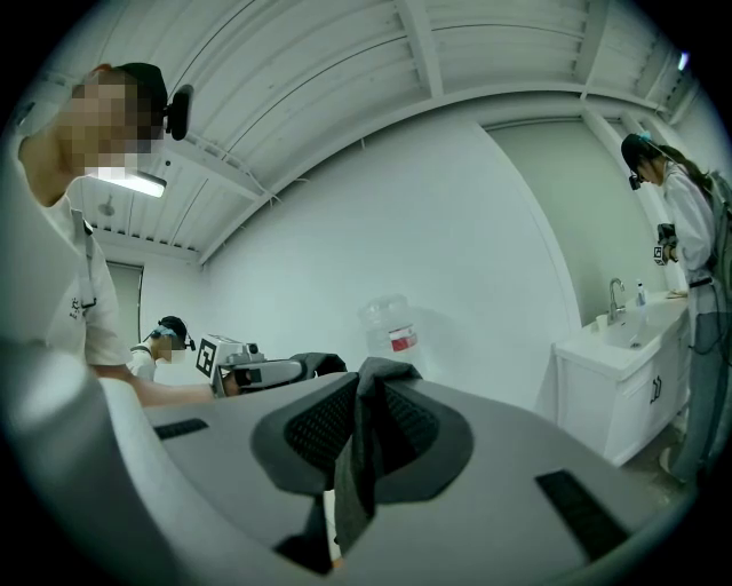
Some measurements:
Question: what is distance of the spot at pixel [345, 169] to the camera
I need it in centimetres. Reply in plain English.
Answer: The spot at pixel [345, 169] lies at roughly 139 centimetres from the camera.

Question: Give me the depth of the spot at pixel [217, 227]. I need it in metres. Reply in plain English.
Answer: The distance from the camera to the spot at pixel [217, 227] is 2.00 metres.

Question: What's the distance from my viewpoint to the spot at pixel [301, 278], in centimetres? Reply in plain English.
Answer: The estimated depth of the spot at pixel [301, 278] from the camera is 145 centimetres.

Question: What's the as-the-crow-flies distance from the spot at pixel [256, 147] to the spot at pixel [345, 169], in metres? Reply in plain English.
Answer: A string stretched from the spot at pixel [256, 147] to the spot at pixel [345, 169] would measure 0.90 metres.

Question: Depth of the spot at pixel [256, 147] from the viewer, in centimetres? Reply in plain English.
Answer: The spot at pixel [256, 147] appears at a camera distance of 118 centimetres.

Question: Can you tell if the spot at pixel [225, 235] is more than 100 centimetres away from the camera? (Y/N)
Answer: Y

